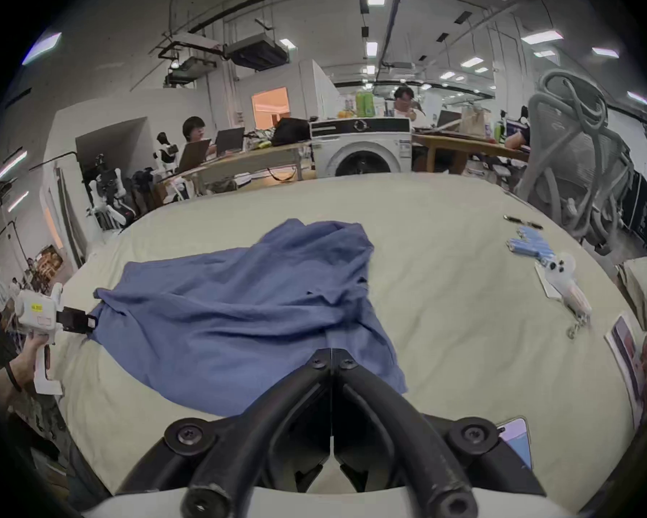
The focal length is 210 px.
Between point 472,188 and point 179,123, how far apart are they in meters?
6.09

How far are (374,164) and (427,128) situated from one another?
424mm

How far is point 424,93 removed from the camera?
5.06m

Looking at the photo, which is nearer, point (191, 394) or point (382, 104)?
point (191, 394)

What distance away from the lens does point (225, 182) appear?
1.57 meters

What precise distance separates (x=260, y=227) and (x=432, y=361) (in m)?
0.46

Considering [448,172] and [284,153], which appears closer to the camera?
[284,153]

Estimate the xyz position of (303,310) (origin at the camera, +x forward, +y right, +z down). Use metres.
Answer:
(0.228, -0.023, 0.058)

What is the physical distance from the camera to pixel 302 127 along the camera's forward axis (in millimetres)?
1037

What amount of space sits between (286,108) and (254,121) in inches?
40.41

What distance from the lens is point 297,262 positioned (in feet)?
1.04

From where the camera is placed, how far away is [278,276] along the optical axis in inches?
11.70

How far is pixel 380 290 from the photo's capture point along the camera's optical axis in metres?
0.27

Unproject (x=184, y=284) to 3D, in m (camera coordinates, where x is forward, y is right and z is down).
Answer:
(0.312, -0.247, 0.044)

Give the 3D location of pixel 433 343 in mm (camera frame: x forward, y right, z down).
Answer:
(188, 118, 91)

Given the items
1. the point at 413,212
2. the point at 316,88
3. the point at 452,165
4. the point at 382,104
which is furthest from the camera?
the point at 316,88

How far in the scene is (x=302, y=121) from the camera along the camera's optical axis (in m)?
1.04

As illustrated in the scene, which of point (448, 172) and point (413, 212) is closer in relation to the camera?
point (413, 212)

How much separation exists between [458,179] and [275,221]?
0.80 metres

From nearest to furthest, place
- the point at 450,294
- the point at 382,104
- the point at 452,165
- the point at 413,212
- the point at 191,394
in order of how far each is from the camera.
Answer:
the point at 191,394, the point at 450,294, the point at 413,212, the point at 382,104, the point at 452,165

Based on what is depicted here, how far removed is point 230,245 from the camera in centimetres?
43.9

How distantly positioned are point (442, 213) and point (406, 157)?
79.9 centimetres

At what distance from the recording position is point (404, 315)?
8.93 inches
